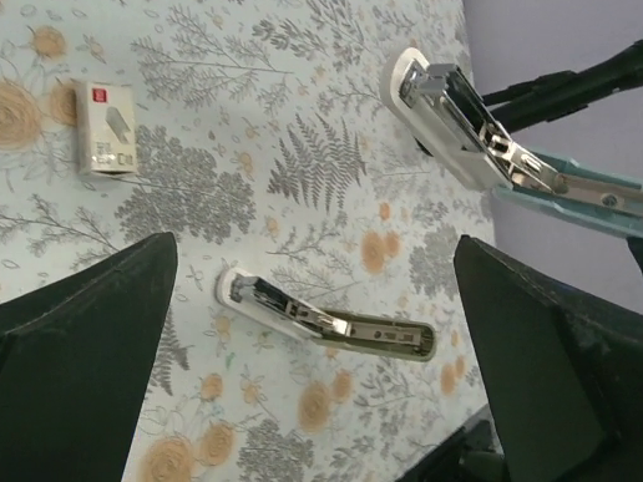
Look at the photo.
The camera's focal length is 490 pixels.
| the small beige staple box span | 57 millimeters |
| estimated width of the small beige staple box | 32 millimeters |
